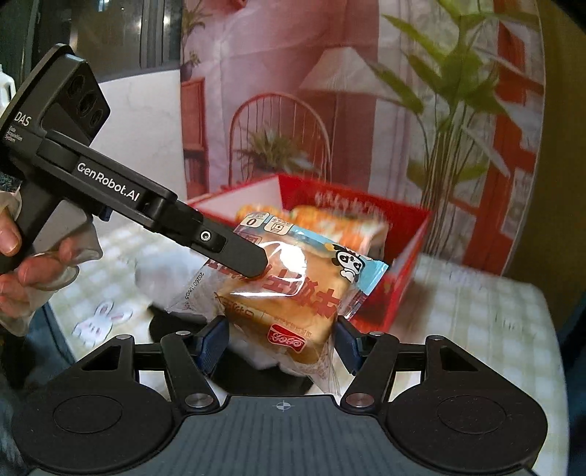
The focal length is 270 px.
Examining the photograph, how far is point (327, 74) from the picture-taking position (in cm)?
58.8

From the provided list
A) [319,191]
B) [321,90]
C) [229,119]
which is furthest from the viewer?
[229,119]

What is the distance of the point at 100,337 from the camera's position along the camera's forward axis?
320 mm

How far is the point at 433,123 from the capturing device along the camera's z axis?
0.48 metres

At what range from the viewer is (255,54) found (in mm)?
682

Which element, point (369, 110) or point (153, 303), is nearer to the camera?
point (153, 303)

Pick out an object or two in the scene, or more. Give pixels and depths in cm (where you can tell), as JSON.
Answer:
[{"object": "bread pack", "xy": [289, 293]}, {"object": "red box", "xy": [388, 293], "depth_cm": 23.8}]

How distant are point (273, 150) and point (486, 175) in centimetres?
61.4

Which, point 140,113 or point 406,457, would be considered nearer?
point 406,457

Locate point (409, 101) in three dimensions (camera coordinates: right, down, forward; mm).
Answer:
(287, -345, 498)

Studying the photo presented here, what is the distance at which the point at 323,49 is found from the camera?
1.820 ft

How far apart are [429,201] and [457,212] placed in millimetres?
76

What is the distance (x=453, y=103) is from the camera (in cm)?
43.3

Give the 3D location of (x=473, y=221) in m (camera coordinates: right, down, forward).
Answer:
(0.436, -0.075, 0.509)

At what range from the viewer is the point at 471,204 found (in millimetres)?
499

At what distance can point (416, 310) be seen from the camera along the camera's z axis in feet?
1.27

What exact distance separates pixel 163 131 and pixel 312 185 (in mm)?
1005

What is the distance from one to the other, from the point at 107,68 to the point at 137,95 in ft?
0.98
